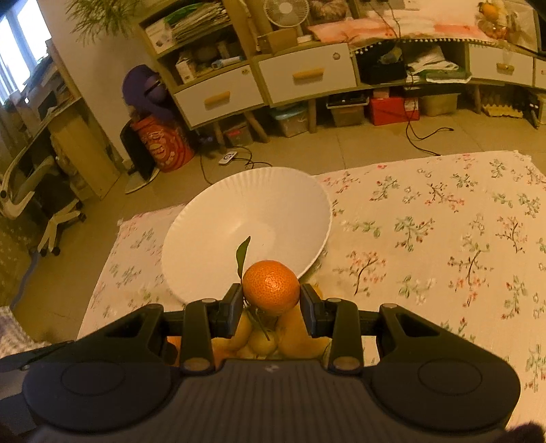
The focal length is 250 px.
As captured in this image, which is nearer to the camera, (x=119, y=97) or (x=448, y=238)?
(x=448, y=238)

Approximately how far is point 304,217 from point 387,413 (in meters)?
0.260

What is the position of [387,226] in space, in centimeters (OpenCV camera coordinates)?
(13.1, -0.6, 26.5)

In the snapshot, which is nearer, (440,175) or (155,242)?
(440,175)

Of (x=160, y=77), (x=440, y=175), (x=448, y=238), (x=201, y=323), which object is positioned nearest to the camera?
(x=201, y=323)

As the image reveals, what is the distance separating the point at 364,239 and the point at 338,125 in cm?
94.5

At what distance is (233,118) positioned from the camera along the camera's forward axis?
1.080 m

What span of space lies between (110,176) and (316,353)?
74.99 inches

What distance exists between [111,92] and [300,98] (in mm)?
1166

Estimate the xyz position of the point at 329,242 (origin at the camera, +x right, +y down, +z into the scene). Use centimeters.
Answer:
(6.5, 1.2, 27.9)

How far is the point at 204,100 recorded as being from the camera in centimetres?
96.8

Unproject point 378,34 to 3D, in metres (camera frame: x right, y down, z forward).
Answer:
(0.405, -0.739, 0.674)

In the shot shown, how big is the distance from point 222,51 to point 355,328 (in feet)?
3.944

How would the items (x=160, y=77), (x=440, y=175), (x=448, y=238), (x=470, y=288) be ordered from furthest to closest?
(x=160, y=77) → (x=440, y=175) → (x=448, y=238) → (x=470, y=288)

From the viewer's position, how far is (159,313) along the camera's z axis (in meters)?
0.084

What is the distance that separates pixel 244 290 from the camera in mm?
143

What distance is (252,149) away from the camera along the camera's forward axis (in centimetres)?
116.2

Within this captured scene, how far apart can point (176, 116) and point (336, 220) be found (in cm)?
118.9

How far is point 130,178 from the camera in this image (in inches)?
59.43

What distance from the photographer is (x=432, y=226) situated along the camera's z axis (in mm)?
243

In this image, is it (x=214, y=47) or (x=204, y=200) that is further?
(x=214, y=47)

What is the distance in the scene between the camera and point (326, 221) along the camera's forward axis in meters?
0.253

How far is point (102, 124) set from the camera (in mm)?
1334
